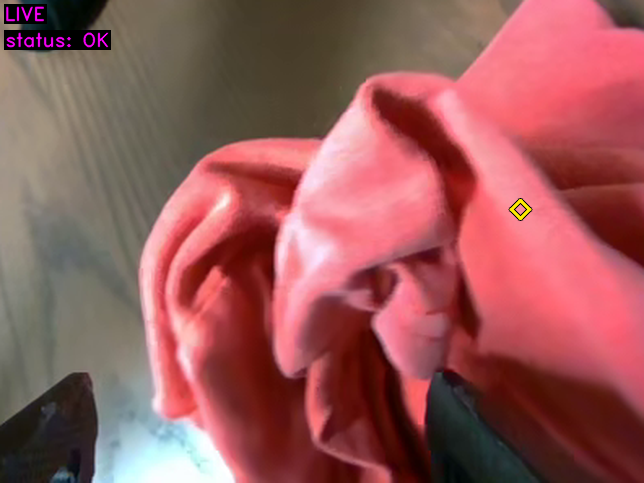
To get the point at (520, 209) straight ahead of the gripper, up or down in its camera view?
Up
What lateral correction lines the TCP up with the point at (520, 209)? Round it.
0.04m to the right
